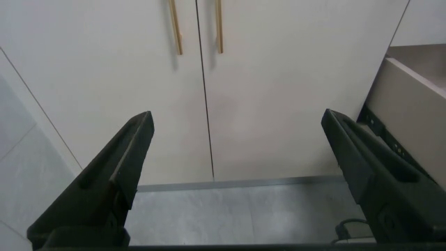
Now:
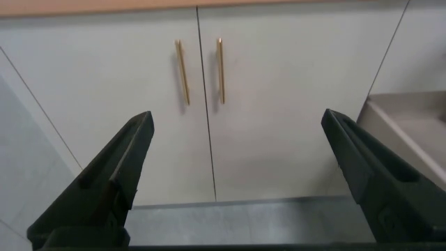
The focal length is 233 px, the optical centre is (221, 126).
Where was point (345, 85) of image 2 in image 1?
[361, 34]
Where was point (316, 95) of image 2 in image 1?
[327, 47]
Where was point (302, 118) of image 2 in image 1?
[311, 78]
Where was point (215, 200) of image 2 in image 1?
[214, 180]
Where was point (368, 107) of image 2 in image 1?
[387, 64]
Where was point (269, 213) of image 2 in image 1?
[272, 196]
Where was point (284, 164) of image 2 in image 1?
[290, 137]
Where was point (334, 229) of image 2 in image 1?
[343, 212]
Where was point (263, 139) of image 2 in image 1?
[266, 105]
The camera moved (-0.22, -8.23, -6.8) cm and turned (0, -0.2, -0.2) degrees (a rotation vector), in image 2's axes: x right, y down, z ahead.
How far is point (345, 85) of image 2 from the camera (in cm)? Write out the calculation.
In image 1: (361, 34)
Lens distortion: small
Corrected for the turn = (361, 34) rotated by (0, 0.2, 0.2) degrees = (362, 34)
Shift in y = 34 - 85 = -51 px
Pixels from centre = 34 - 126 = -92 px
Depth = (focal length · move down - pixels from centre · move ahead) / shift = (233 · (-8.23) - (-92) · (-6.8)) / (-51) = (-1917.59 - 625.6) / (-51) = -2543.19 / (-51) = 49.9 cm
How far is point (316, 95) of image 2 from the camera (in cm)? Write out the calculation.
In image 1: (327, 47)
Lens distortion: small
Corrected for the turn = (327, 47) rotated by (0, 0.2, 0.2) degrees = (328, 47)
Shift in y = 47 - 95 = -48 px
Pixels from centre = 47 - 126 = -79 px
Depth = (focal length · move down - pixels from centre · move ahead) / shift = (233 · (-8.23) - (-79) · (-6.8)) / (-48) = (-1917.59 - 537.2) / (-48) = -2454.79 / (-48) = 51.1 cm
